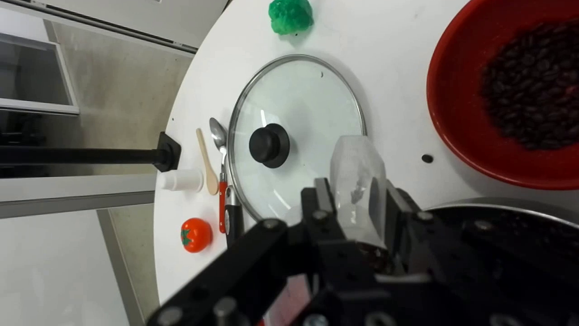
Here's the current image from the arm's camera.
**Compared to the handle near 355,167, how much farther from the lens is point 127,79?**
2.492 m

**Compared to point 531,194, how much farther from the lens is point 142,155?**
0.390 m

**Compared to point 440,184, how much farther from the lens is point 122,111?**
2.412 m

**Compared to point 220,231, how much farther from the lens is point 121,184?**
1.383 m

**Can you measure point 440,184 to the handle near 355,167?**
0.207 m

